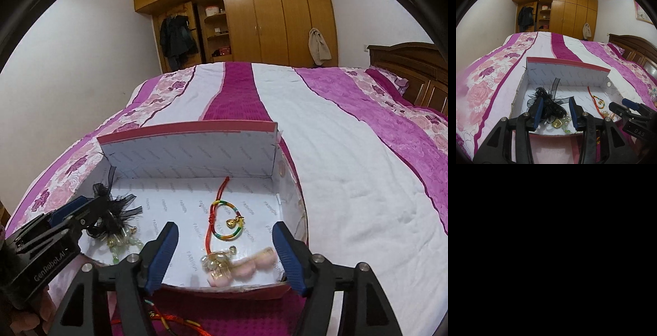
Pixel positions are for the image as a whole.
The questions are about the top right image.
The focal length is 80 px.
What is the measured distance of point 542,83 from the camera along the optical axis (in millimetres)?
236

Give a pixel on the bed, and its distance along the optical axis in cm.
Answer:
[544, 41], 81.8 cm

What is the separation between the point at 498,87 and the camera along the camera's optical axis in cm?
18.8

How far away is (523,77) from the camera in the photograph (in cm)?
17.0

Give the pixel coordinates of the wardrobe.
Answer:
[575, 14]

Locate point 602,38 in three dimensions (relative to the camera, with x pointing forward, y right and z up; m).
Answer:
(1.775, 1.419, 1.266)

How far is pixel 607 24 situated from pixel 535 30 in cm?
241.8

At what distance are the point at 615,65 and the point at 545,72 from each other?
730 mm

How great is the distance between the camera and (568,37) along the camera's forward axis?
103.8cm

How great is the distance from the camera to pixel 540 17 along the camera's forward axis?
6.832 feet

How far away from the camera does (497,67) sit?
27.1cm

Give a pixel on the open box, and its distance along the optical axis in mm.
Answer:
[582,70], 217 mm

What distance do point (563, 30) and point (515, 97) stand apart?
2.545 metres

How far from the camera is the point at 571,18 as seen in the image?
71.85 inches

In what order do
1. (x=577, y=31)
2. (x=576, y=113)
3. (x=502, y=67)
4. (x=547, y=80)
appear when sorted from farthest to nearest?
(x=577, y=31)
(x=502, y=67)
(x=547, y=80)
(x=576, y=113)

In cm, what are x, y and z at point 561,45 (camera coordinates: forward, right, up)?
(83.2, 7.2, 40.5)

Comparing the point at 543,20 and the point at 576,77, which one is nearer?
the point at 576,77

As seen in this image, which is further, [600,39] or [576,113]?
[600,39]

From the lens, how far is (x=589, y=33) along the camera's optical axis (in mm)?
2058

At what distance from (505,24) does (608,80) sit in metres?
2.742
